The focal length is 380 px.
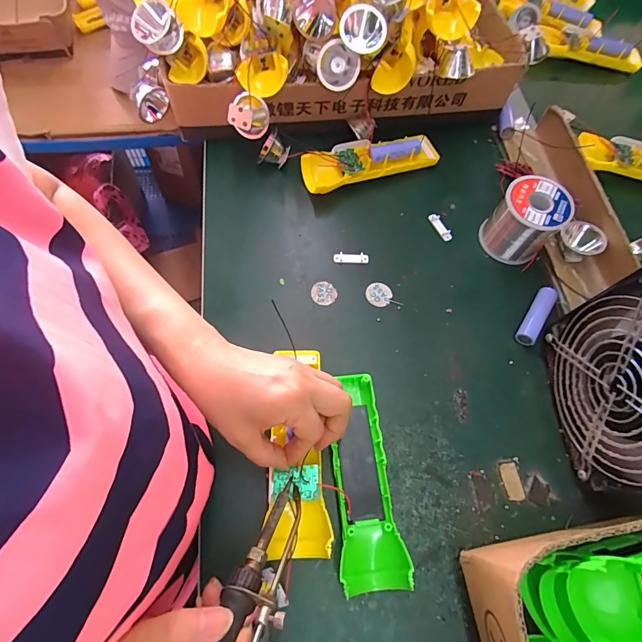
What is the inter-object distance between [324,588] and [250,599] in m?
0.090

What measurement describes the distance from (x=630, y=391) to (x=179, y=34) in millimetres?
533

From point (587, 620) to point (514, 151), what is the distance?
48.0cm

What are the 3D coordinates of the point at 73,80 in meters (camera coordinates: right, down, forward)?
(-0.495, -0.482, 0.772)

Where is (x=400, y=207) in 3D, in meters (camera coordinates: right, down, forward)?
(0.093, -0.133, 0.451)

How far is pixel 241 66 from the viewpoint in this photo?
394 millimetres

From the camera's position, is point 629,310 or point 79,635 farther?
point 629,310

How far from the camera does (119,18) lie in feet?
2.256

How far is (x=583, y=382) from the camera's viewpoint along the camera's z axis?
0.319m

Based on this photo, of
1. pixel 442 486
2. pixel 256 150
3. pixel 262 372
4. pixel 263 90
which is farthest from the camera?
pixel 256 150

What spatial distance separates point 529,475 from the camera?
0.332 meters

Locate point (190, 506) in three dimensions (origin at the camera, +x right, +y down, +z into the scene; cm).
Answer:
(-7.9, 11.3, 23.5)

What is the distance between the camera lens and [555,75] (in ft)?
2.002

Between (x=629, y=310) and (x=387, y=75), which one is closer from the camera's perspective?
(x=629, y=310)

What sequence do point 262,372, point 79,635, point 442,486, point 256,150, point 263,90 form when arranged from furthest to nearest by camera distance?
point 256,150
point 263,90
point 442,486
point 262,372
point 79,635

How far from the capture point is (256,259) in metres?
0.413

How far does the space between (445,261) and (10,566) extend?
406mm

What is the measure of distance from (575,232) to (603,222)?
0.029 meters

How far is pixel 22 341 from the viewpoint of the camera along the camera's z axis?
13.8 cm

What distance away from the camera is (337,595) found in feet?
0.953

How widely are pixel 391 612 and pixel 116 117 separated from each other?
2.870ft

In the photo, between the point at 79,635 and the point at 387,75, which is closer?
the point at 79,635

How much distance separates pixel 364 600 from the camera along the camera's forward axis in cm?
29.0
